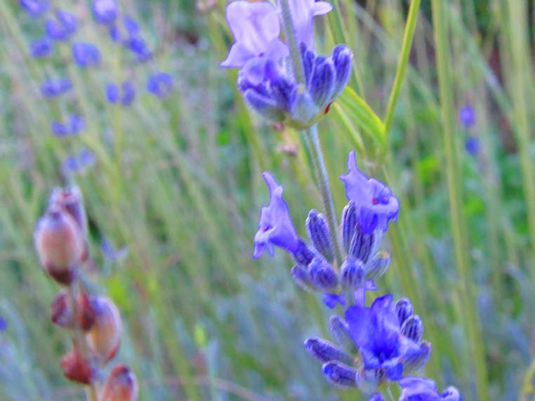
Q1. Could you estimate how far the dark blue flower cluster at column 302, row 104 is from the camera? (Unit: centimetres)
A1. About 10.0 centimetres.

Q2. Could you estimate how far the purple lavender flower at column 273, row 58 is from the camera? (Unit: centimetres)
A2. About 10.5 centimetres.

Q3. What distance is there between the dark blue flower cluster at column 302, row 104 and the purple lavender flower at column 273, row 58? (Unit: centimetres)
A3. About 0.7 centimetres.

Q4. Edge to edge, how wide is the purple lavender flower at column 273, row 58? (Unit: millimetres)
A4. About 13 millimetres.

